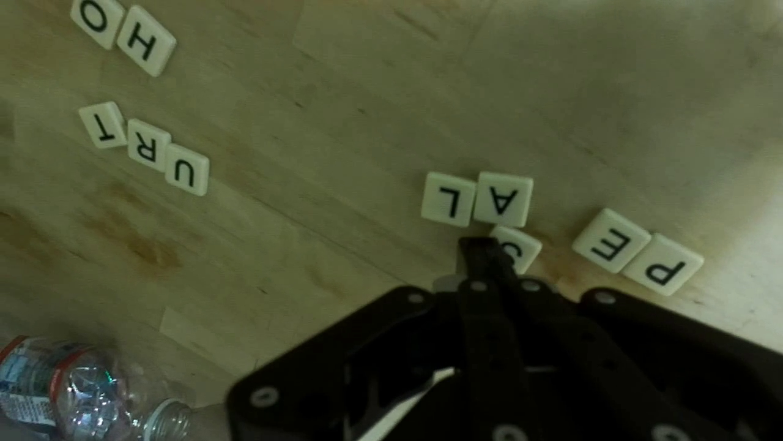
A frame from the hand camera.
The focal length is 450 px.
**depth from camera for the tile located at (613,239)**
15.8 cm

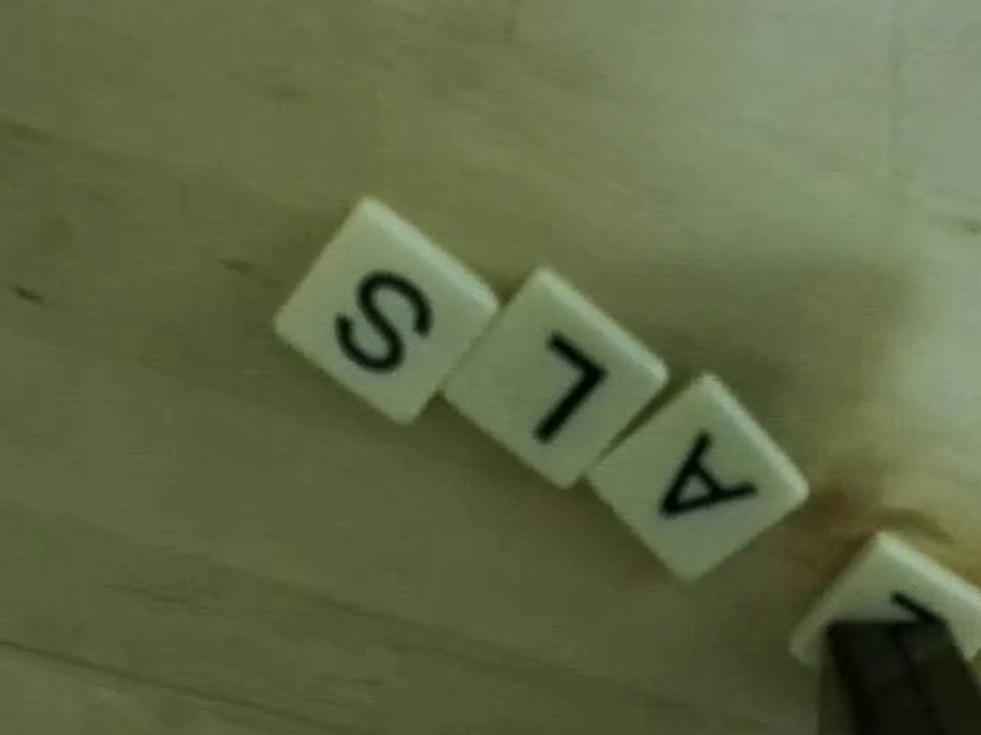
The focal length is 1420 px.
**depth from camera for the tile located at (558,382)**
15.8 cm

